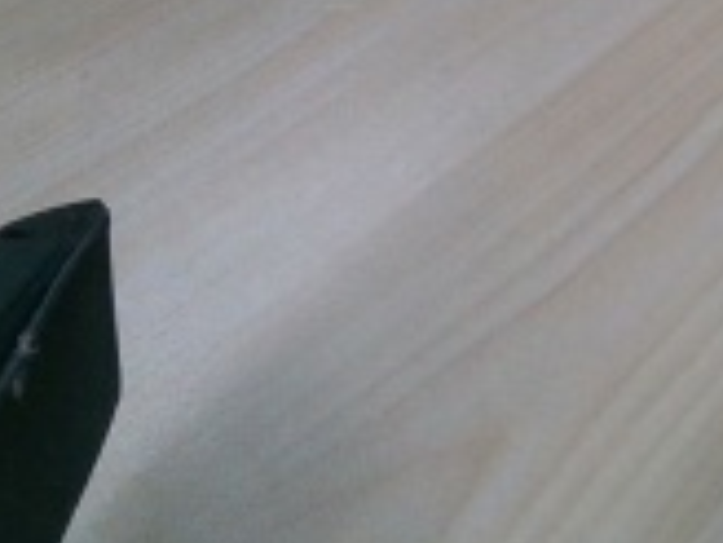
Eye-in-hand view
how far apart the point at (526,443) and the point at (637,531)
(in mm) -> 21
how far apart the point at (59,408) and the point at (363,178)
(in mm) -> 90
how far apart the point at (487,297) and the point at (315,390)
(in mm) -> 33
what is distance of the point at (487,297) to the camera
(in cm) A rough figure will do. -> 16
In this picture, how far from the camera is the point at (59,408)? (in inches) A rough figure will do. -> 3
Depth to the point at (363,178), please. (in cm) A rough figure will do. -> 17
